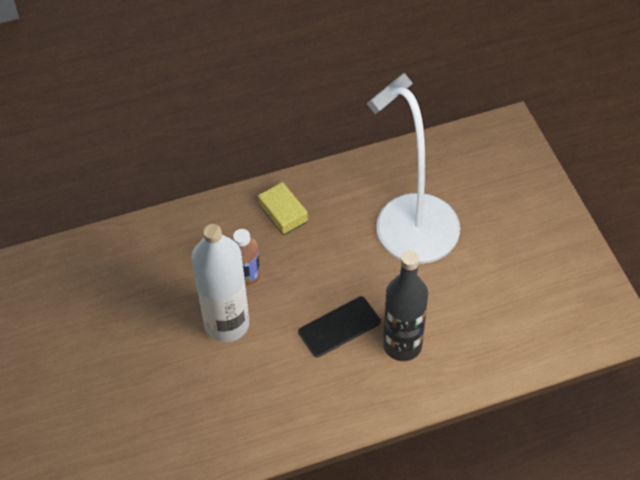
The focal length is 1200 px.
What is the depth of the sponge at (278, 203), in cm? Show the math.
Actual size ≈ 10.1 cm
Endpoints: (268, 190), (298, 227)
Size in the image = √((298 - 268)² + (227 - 190)²) = 48 px
Distance from the camera = focal length × actual size / size in the image = 1200 × 10.1 / 48 = 252.5 cm
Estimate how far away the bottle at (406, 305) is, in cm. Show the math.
Actual size ≈ 7.3 cm
Endpoints: (385, 304), (426, 307)
Size in the image = √((426 - 385)² + (307 - 304)²) = 41 px
Distance from the camera = focal length × actual size / size in the image = 1200 × 7.3 / 41 = 213.7 cm
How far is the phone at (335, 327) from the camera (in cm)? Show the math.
Actual size ≈ 15.1 cm
Endpoints: (305, 344), (372, 308)
Size in the image = √((372 - 305)² + (344 - 308)²) = 76 px
Distance from the camera = focal length × actual size / size in the image = 1200 × 15.1 / 76 = 238.4 cm
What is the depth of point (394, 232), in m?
2.416
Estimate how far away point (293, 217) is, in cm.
241.8
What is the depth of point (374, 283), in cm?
237.0
